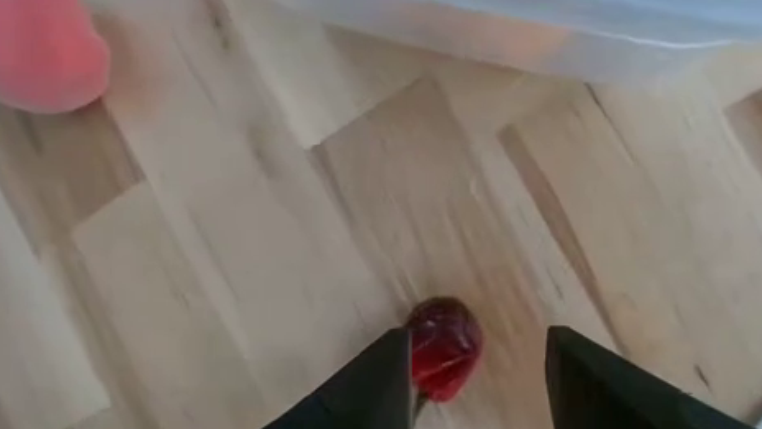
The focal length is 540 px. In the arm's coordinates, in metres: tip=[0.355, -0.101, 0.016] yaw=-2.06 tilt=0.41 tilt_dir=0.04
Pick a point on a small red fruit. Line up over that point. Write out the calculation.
Small red fruit: at (444, 347)
Spot straight below the gripper: (500, 331)
Error right in the image ≈ -0.012 m
Error up in the image ≈ -0.003 m
Image right, in the arm's axes = (cos(yaw), sin(yaw)) = (cos(-2.06), sin(-2.06)) = (-0.470, -0.883)
Image up, in the arm's axes = (-sin(yaw), cos(yaw)) = (0.883, -0.470)
Move = error right × image right + error up × image up = -0.012 × (-0.470, -0.883) + (-0.003) × (0.883, -0.470) = (0.003, 0.012) m
Goal = tip + move = (0.355, -0.101) + (0.003, 0.012) = (0.358, -0.089) m
Length of the move = √(0.003² + 0.012²) = 0.012 m
Lined up to begin with (within 0.02 m)? 0.012 < 0.02, so yes
